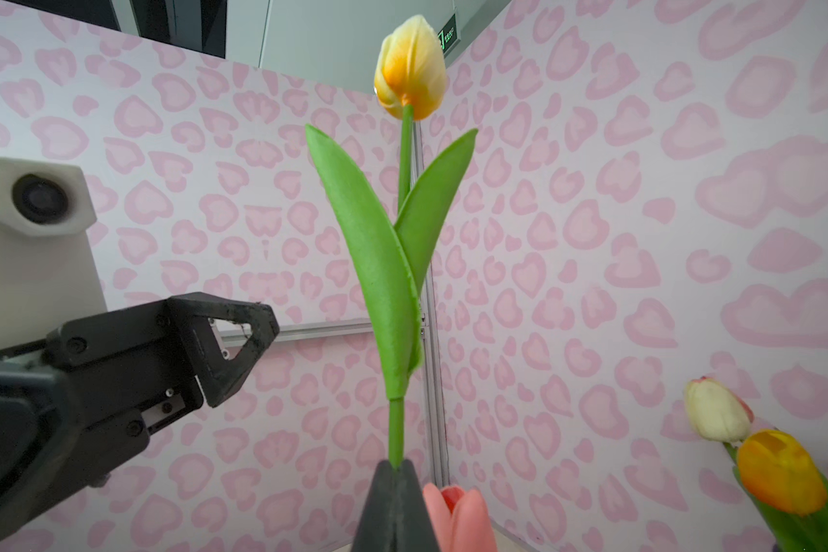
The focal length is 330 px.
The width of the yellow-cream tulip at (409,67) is 3.1 cm.
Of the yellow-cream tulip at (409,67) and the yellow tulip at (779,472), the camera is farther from the yellow tulip.
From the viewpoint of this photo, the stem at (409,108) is 14.4 cm away.
